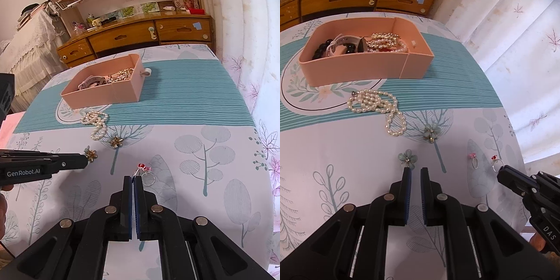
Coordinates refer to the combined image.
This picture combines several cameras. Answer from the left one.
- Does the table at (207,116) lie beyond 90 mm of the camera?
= Yep
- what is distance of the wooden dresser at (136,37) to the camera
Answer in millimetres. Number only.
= 781
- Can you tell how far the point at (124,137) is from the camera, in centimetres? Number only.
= 22.0
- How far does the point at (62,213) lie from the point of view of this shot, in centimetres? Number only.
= 16.6
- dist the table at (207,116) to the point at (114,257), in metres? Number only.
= 0.232
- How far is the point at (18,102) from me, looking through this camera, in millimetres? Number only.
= 1439
